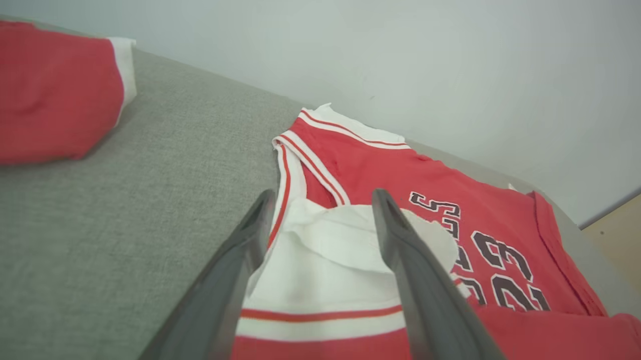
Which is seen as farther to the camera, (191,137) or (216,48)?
(216,48)

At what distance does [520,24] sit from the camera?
439 millimetres

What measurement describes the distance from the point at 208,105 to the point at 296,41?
0.267 meters

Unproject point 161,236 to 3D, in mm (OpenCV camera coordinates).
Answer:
(-90, 26, 133)

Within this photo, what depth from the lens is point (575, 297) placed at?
25.3 centimetres

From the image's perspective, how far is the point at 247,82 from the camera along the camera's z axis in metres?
0.456

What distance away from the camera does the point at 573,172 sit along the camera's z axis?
753 mm

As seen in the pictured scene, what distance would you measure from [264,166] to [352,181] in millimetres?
83

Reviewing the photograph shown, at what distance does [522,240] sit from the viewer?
0.941 feet

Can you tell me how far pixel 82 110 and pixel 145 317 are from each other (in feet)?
0.413

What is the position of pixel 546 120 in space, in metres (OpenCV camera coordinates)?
(0.580, -0.181, 0.601)

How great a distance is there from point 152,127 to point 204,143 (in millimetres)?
39

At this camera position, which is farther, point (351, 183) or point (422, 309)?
point (351, 183)

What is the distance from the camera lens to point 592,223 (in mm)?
1002

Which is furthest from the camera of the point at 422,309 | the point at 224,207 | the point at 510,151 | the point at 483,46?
the point at 510,151

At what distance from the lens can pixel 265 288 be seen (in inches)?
5.18

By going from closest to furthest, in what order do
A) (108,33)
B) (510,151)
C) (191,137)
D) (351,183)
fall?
1. (191,137)
2. (351,183)
3. (108,33)
4. (510,151)

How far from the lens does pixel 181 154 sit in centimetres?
17.6

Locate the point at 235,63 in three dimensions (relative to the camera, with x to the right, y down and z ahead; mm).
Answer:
(-155, -230, 431)

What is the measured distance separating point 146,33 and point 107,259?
434 millimetres

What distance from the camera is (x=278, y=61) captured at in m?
0.438

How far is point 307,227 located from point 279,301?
0.051 m

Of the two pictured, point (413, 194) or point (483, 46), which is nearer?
point (413, 194)
